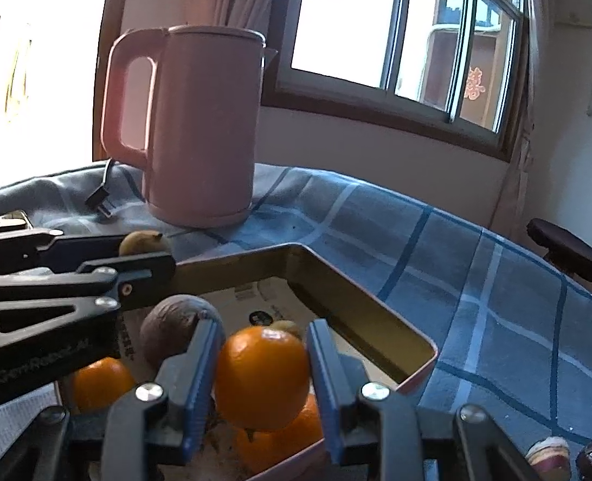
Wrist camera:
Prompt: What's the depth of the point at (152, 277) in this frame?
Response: The depth of the point at (152, 277) is 13.9 centimeters.

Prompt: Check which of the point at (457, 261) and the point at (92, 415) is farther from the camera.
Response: Between the point at (457, 261) and the point at (92, 415), the object deeper in the scene is the point at (457, 261).

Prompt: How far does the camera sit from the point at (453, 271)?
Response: The point at (453, 271) lies at roughly 34.0 centimeters from the camera.

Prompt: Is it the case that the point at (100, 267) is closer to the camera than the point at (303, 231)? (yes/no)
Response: Yes.

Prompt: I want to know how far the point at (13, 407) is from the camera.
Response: The range from the camera to the point at (13, 407) is 11.6 centimeters.

